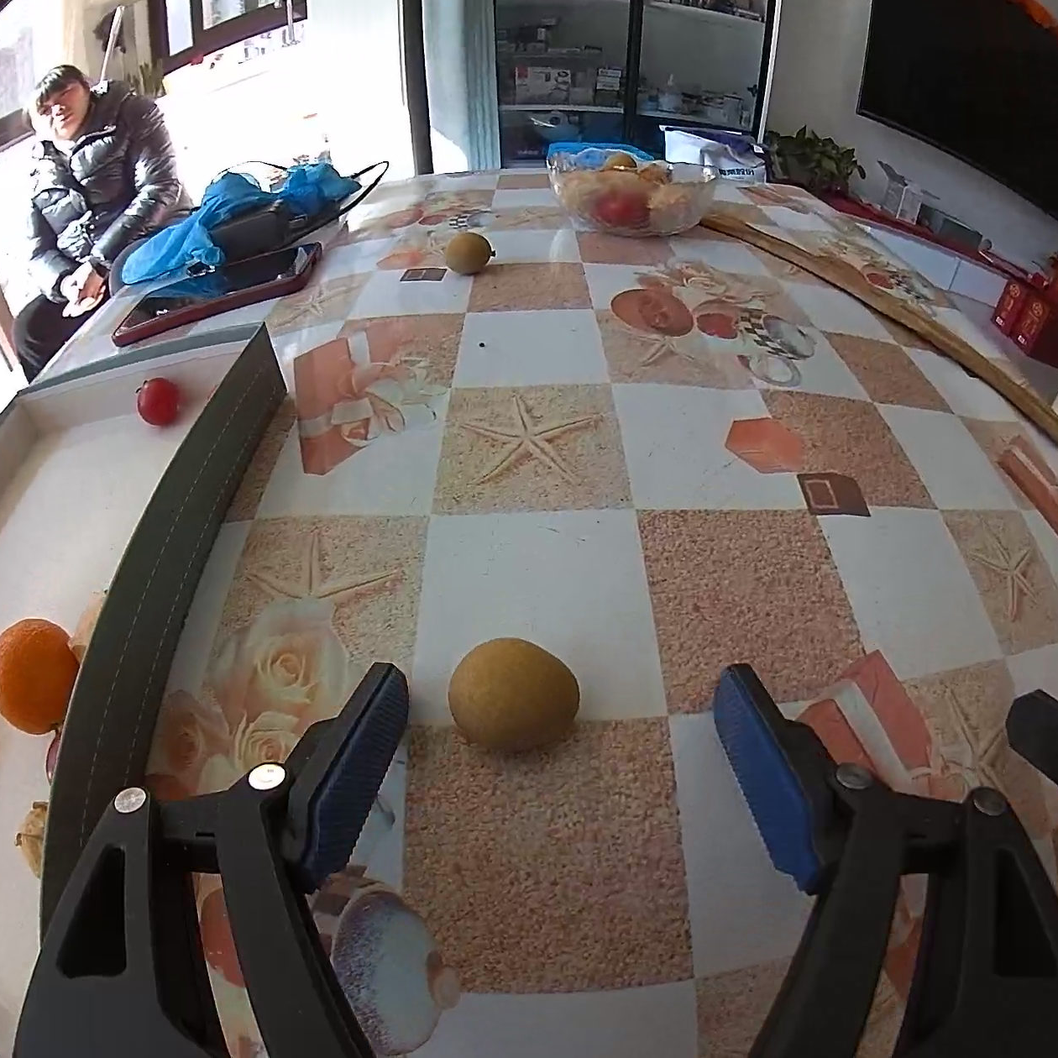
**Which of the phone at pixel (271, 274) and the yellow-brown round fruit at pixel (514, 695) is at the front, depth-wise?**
yellow-brown round fruit

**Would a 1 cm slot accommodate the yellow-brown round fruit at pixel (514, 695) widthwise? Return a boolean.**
false

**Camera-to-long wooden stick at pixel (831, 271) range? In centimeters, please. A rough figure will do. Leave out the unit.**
29

